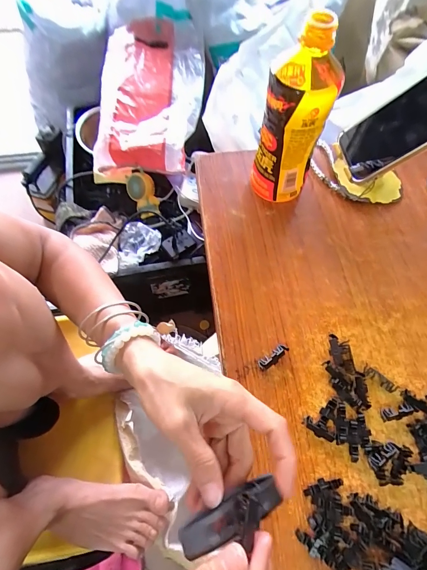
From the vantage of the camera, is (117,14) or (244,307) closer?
(244,307)

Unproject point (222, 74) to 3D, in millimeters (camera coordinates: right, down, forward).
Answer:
(18, -428, 656)

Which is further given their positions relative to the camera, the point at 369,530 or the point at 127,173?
the point at 127,173

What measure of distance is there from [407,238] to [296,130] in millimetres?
203

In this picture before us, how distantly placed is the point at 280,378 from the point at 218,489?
14.2 centimetres

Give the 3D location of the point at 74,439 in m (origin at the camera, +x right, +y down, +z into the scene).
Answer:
(-0.206, 0.229, 0.478)

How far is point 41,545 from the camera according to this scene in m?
0.409

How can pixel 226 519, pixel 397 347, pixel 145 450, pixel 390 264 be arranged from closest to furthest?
pixel 226 519 < pixel 397 347 < pixel 390 264 < pixel 145 450

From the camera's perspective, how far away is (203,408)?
0.730 feet

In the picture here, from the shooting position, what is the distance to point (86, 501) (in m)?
0.401

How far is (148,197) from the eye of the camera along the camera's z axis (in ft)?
2.621

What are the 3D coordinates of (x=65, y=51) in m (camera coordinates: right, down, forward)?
(-0.453, -0.718, 0.992)

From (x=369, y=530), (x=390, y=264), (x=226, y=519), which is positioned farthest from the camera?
(x=390, y=264)

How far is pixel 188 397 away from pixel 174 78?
0.887 m

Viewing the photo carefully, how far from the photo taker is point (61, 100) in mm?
1098

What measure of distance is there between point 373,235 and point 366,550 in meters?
0.320

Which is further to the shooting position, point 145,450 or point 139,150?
point 139,150

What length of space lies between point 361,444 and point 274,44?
74.3 centimetres

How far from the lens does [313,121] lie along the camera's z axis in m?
0.319

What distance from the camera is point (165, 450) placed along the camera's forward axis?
52.7 centimetres

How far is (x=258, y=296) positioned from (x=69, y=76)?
1.095 m

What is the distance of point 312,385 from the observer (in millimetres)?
325

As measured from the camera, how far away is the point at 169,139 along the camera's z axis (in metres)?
0.749
